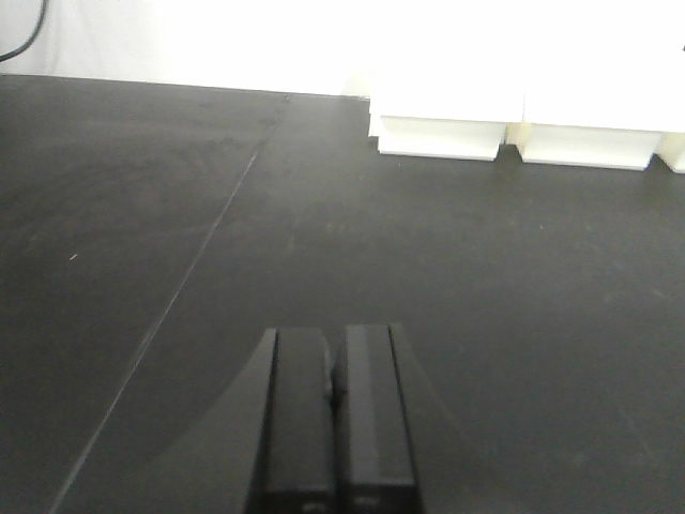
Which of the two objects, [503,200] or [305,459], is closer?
[305,459]

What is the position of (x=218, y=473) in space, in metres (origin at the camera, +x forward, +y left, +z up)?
(0.068, 0.015, -0.031)

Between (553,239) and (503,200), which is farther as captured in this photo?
(503,200)

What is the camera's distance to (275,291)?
0.377 meters

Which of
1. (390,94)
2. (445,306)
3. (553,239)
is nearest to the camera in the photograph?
(445,306)

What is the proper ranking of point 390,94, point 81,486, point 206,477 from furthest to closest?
point 390,94
point 81,486
point 206,477

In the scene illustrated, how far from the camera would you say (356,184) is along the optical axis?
0.524 m

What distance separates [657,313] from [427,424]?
0.364m

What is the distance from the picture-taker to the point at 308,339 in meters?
0.110

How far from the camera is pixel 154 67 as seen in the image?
2.592ft

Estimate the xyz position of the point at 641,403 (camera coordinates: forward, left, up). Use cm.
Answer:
(30.5, -17.7, -9.8)

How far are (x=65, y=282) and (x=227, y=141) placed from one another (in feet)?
0.913

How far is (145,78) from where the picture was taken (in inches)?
31.39

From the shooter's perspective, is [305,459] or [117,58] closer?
[305,459]

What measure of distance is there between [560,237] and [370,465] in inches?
16.66

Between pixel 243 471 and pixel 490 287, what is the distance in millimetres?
347

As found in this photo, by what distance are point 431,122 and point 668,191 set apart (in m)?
0.245

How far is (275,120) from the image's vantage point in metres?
0.668

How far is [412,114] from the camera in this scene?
545 mm

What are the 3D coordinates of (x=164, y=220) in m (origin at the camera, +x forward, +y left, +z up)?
(0.455, 0.144, 0.010)

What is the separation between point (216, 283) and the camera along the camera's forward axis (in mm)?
383

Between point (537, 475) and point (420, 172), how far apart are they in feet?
1.127

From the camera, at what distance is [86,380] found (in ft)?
0.988
